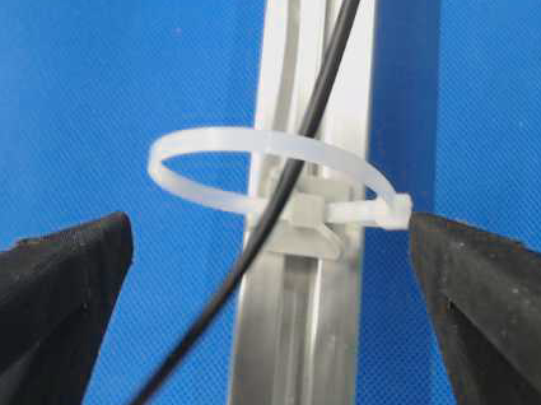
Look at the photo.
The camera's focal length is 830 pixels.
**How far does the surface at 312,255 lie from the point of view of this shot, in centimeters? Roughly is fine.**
Around 19cm

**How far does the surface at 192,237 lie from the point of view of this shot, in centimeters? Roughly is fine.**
Around 23cm

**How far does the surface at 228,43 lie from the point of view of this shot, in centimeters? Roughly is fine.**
Around 25cm

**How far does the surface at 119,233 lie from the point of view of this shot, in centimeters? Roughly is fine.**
Around 15cm

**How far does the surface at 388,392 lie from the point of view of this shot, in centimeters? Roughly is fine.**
Around 22cm

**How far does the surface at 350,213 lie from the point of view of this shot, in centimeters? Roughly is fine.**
Around 19cm

